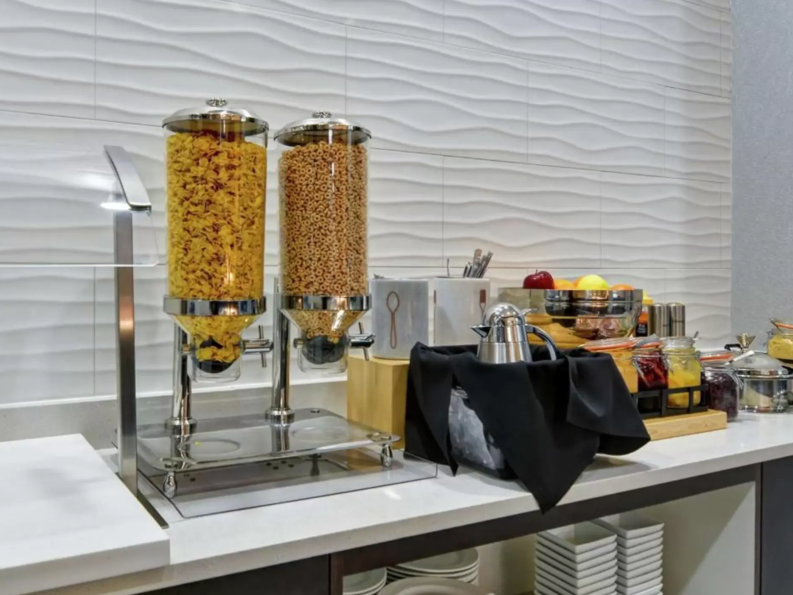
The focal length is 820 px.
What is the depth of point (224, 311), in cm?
129.9
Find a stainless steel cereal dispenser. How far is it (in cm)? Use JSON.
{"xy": [214, 231], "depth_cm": 130.1}
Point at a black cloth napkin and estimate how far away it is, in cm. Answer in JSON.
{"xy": [525, 412], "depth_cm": 134.6}
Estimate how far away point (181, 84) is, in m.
1.68
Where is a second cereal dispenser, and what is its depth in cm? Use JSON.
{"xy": [322, 233], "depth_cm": 139.5}
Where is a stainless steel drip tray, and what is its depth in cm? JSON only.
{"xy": [280, 482], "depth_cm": 133.3}
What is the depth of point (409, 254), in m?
1.96
